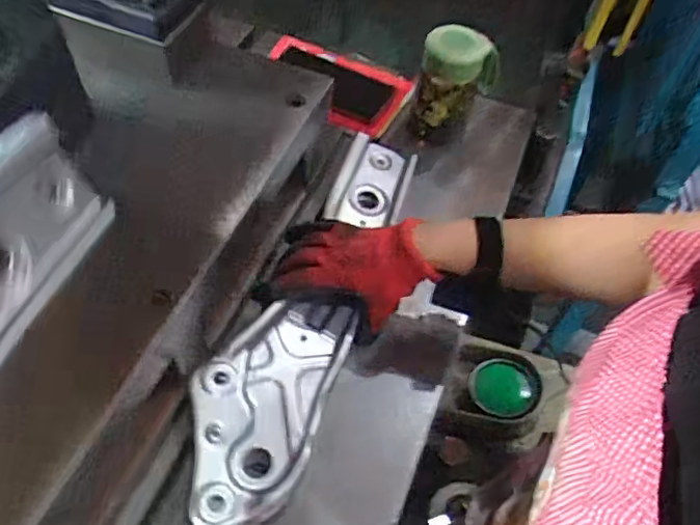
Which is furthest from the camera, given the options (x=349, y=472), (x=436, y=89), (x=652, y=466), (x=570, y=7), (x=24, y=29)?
(x=570, y=7)

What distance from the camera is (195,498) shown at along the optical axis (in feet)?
1.512

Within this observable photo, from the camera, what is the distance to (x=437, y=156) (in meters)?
0.733

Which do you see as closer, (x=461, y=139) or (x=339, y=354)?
(x=339, y=354)

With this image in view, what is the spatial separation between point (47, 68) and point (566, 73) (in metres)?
0.646

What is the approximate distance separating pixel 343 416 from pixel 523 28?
0.677 meters

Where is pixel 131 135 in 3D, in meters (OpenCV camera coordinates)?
(-0.215, -0.125, 0.595)

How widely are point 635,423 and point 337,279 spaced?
31.2 cm

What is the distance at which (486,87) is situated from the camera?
0.736m

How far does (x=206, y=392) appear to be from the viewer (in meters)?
0.500

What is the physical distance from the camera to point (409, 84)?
31.51 inches

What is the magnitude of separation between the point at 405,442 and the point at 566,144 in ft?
2.599

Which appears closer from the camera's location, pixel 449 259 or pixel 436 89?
pixel 449 259

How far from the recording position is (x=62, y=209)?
37.8 cm

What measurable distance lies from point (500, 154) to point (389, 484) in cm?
43.4

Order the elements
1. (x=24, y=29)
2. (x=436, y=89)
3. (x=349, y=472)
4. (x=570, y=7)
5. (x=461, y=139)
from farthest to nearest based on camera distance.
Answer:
(x=570, y=7)
(x=461, y=139)
(x=436, y=89)
(x=349, y=472)
(x=24, y=29)

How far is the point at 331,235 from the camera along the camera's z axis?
56.0 centimetres

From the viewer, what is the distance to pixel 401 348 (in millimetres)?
622

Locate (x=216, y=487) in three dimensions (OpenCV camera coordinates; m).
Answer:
(-0.103, 0.174, 0.468)

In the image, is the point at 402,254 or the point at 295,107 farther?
the point at 295,107

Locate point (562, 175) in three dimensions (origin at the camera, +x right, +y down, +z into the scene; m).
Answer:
(0.421, -0.172, 1.196)

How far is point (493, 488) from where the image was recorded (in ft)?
1.955

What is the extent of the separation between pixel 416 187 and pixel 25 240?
1.445 ft
